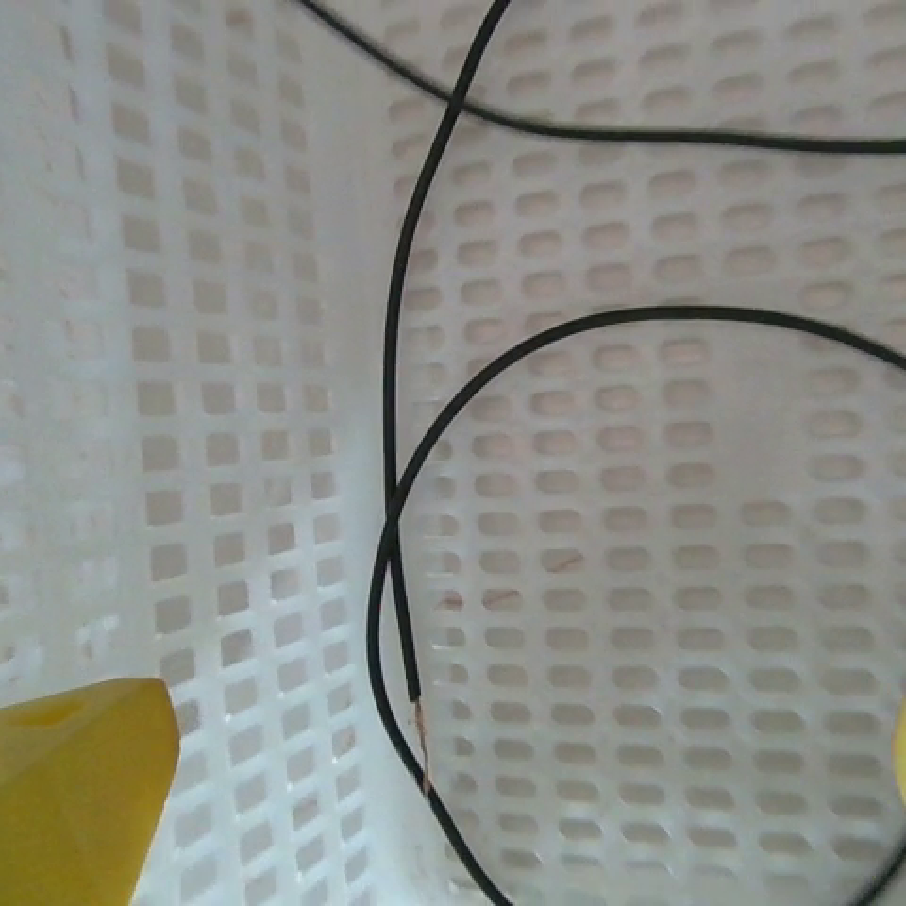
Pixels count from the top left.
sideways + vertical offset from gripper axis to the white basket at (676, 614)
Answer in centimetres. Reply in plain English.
It's 3 cm right and 4 cm down.
